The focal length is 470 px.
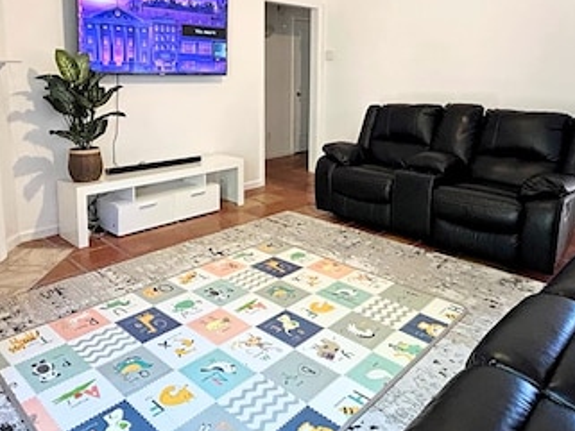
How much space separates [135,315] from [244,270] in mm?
738

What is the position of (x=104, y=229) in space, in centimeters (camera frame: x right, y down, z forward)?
(-142, 8, 362)

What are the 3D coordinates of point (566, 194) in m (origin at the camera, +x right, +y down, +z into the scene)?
(1.72, -0.16, 2.96)

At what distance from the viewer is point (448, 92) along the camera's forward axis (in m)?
4.46

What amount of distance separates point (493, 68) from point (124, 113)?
3.27 m

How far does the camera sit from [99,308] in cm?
253

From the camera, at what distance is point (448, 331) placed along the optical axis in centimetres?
243

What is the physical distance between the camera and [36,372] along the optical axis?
203cm

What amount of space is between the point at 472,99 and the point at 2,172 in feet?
13.0

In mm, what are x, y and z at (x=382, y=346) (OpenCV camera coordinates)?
(427, 567, 2289)

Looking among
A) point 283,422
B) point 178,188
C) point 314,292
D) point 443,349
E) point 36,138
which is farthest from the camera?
point 178,188

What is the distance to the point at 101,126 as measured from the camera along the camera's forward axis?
328cm

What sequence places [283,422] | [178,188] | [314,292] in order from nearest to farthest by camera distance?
[283,422], [314,292], [178,188]

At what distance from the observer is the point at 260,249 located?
130 inches

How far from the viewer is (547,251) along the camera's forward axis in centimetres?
297

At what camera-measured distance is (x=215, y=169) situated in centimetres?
399

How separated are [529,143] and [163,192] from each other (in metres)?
2.85

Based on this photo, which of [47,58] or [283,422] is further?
[47,58]

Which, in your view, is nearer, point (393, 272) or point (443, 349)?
point (443, 349)

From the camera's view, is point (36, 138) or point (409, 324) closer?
point (409, 324)

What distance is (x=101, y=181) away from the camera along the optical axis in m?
3.36

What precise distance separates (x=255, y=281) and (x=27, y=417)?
1.32 meters

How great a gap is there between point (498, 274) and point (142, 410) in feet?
7.34
